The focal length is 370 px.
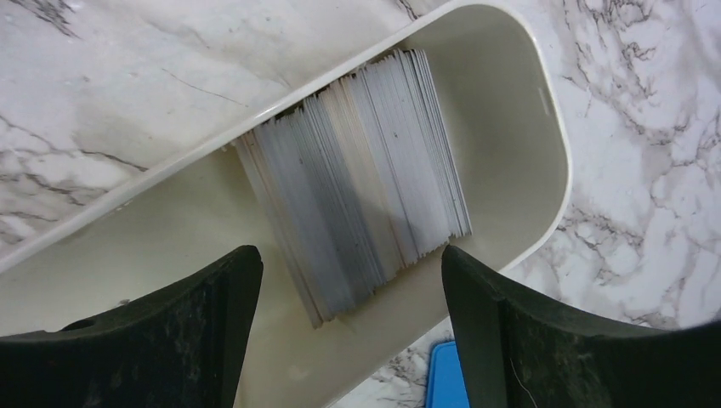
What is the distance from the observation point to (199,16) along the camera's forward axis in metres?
0.160

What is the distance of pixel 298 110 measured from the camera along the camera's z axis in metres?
0.142

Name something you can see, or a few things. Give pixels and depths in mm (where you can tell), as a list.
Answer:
- white tray [544,110]
- credit cards [365,178]: 155 mm

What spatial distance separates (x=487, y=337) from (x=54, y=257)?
0.179 meters

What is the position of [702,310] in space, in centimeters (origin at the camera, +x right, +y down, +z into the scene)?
(34.9, 10.7, 37.4)

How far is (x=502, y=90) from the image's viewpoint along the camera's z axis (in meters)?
0.170

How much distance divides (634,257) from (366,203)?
0.285m

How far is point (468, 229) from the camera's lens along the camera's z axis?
0.180 metres

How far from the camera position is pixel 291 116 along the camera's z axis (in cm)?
14.1

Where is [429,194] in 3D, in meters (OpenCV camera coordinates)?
(0.030, -0.005, 0.168)

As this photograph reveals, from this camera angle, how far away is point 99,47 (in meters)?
0.150

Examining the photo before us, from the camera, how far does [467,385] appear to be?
114 millimetres

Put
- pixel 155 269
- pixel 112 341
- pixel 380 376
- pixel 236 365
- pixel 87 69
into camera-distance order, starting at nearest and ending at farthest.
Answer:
pixel 112 341
pixel 236 365
pixel 87 69
pixel 155 269
pixel 380 376

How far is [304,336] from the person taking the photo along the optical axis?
0.177 m

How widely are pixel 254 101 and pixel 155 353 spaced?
0.129 metres

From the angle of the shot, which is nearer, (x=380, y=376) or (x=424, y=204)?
(x=424, y=204)

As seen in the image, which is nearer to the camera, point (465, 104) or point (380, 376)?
point (465, 104)
